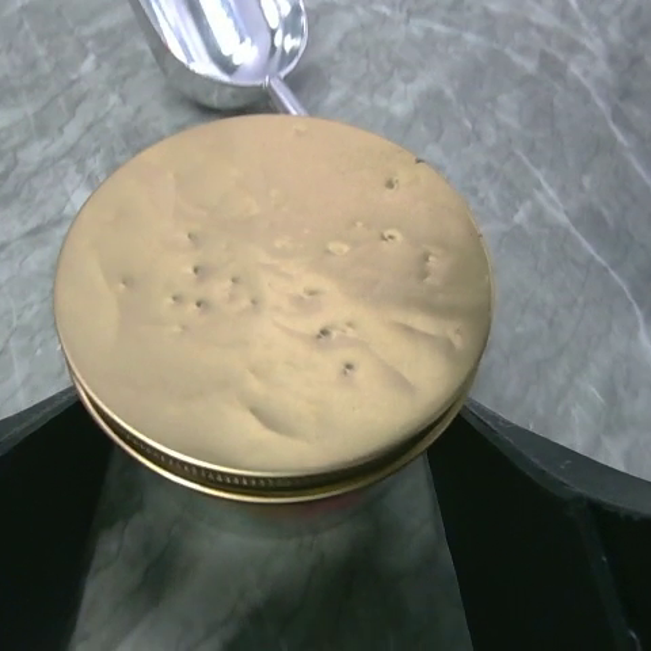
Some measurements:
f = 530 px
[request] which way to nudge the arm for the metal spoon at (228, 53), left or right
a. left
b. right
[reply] a.
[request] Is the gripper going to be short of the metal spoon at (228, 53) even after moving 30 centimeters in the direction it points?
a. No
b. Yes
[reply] a.
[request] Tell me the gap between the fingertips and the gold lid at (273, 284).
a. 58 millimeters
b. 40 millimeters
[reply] a.
